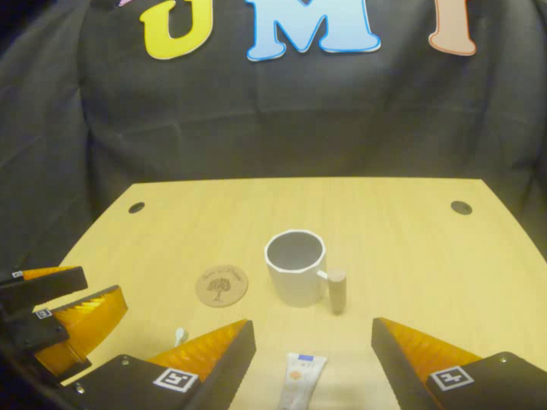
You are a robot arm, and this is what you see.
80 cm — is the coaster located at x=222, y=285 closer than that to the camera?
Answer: Yes.
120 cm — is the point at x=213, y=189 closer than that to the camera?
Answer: Yes.
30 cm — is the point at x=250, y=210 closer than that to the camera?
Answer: No.
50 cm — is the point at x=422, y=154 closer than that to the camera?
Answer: No.
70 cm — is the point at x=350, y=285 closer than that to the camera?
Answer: Yes.
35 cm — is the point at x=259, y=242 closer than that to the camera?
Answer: No.
